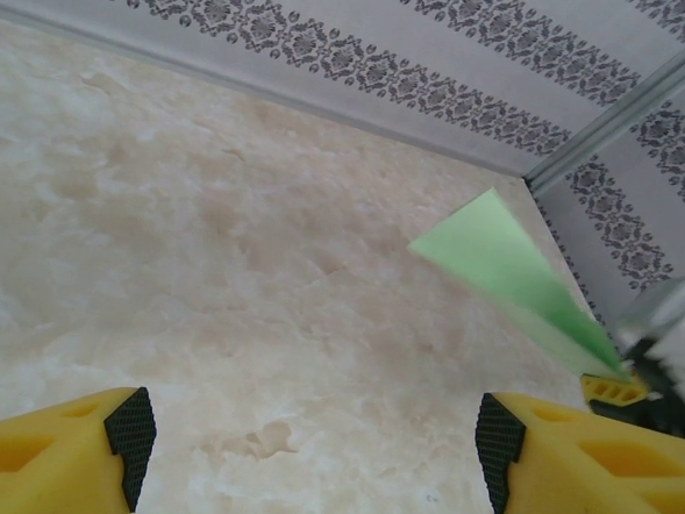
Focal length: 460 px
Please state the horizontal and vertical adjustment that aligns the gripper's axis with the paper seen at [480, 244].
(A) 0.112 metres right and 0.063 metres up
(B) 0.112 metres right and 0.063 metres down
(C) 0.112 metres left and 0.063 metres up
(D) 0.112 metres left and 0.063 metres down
(B) 0.112 metres right and 0.063 metres down
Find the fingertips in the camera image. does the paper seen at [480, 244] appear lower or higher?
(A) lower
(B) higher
(B) higher
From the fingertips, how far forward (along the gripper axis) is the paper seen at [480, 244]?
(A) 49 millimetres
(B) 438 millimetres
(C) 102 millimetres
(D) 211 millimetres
(D) 211 millimetres
